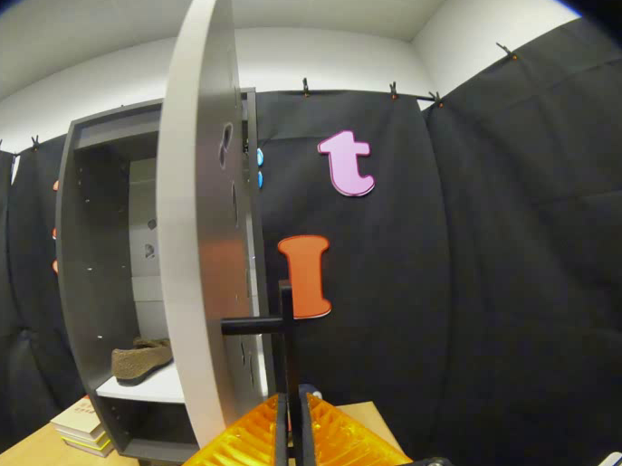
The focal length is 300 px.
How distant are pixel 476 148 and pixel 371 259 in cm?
55.2

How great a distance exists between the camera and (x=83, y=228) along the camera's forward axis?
0.266 meters

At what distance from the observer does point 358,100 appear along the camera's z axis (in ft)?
2.930

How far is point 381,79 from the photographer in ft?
3.286

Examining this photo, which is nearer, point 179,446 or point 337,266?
point 179,446

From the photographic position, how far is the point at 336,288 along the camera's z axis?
2.466 feet

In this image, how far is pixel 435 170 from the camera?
872 mm

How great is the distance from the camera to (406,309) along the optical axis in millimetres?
783

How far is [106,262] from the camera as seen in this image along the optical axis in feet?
0.995

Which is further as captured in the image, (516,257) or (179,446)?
(516,257)

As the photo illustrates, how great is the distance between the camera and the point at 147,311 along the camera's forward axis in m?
0.354

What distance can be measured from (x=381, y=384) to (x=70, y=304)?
2.643 feet

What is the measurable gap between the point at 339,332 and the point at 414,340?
234 millimetres

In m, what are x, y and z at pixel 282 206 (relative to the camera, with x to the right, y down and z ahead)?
(-0.073, -0.078, 0.753)

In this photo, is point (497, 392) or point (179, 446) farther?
point (497, 392)

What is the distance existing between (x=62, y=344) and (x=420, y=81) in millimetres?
1737

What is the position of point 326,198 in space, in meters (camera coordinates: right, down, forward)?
(0.042, -0.107, 0.793)

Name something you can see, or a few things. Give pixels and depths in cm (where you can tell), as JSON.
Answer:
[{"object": "grey shoe cabinet", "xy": [90, 280], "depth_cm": 26.6}, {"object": "brown shoe", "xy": [142, 358], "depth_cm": 26.4}, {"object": "black bar handle", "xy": [285, 334]}]
